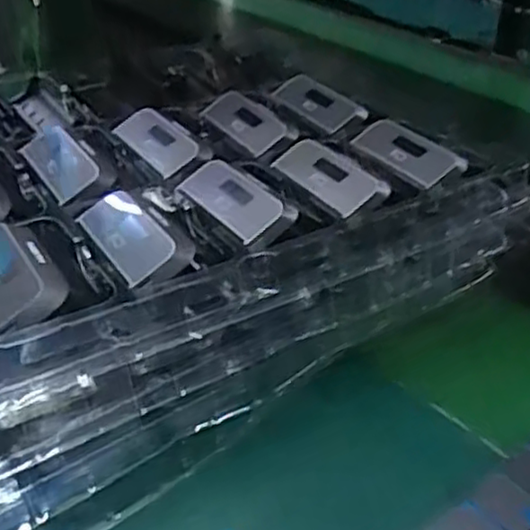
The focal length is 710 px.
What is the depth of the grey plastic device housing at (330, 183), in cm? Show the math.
Opposite edges: (294, 145), (379, 202)
Physical size ≈ 5.8 cm
Apparent size = √((379 − 294)² + (202 − 145)²) = 102 px
Depth = focal length × physical size ÷ apparent size = 710 × 5.8 ÷ 102 = 40.4 cm
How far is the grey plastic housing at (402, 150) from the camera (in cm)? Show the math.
Opposite edges: (373, 123), (463, 171)
Physical size ≈ 6.1 cm
Apparent size = √((463 − 373)² + (171 − 123)²) = 102 px
Depth = focal length × physical size ÷ apparent size = 710 × 6.1 ÷ 102 = 42.5 cm
